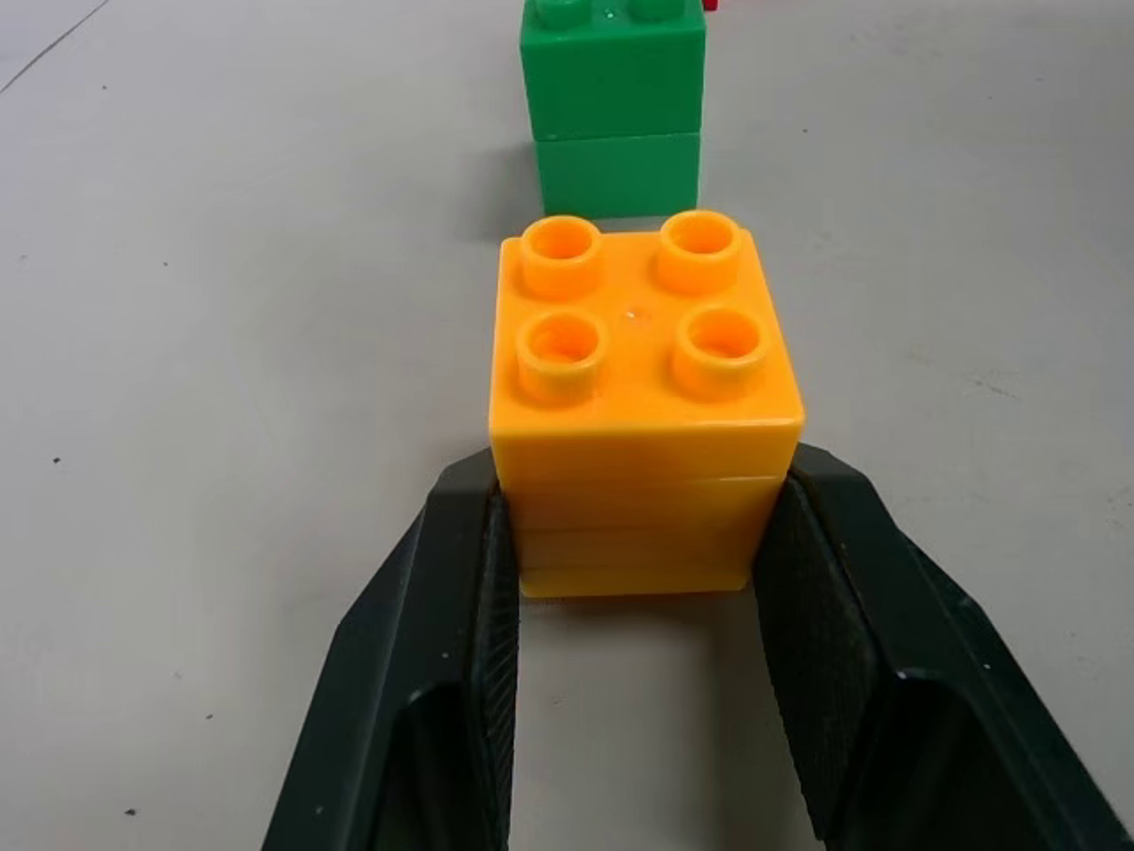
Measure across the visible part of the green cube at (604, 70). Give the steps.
True size ≈ 2.7 cm
Edge pixels: (525, 70), (702, 70)
Apparent size = 702 - 525 = 177 px
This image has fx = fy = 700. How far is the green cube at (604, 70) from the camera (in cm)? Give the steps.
Distance from the camera = focal length · true size / apparent size = 700 · 2.7 / 177 = 10.7 cm
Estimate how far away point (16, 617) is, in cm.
8.9
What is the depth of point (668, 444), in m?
0.072
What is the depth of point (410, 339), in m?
0.111
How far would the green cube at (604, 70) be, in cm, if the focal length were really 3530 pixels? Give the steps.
Distance from the camera = focal length · true size / apparent size = 3530 · 2.7 / 177 = 53.8 cm
